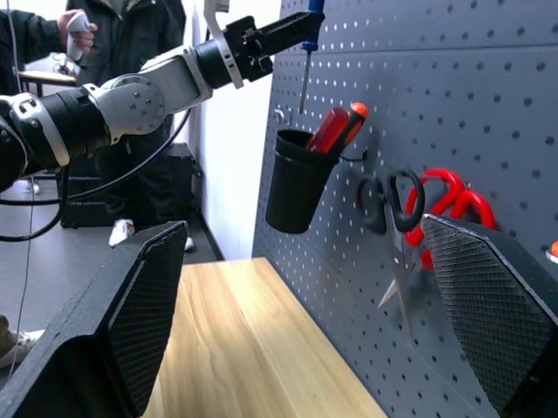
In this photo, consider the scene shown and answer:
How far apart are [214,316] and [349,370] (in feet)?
0.687

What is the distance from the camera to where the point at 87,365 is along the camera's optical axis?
0.058 m

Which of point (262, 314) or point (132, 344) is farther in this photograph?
point (262, 314)

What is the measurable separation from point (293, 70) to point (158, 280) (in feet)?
1.814

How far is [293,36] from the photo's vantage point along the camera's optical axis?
13.72 inches

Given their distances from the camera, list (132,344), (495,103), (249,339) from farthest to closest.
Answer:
(249,339) > (495,103) > (132,344)

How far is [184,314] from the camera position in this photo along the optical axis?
51.7 cm

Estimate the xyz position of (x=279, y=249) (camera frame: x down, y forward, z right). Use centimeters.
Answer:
(8.1, 67.0, 0.6)

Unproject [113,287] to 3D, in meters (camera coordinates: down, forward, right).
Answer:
(0.015, 0.065, -0.031)

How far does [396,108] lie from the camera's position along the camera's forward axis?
363mm

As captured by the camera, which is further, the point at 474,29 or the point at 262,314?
the point at 262,314

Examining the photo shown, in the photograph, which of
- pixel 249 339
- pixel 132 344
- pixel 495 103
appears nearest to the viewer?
pixel 132 344

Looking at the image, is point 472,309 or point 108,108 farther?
point 108,108

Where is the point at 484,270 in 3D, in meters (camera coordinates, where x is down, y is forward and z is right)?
(0.014, 0.075, 0.046)

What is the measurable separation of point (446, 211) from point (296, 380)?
0.280m

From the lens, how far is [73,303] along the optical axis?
0.203 feet

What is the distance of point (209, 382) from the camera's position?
408 millimetres

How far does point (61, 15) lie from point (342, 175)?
1.018 meters

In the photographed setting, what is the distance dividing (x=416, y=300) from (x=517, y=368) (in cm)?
30.9

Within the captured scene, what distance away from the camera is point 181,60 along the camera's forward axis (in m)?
0.338

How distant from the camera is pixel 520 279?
0.216 ft

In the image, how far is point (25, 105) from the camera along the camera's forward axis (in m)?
0.276

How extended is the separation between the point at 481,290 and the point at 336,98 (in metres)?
0.417
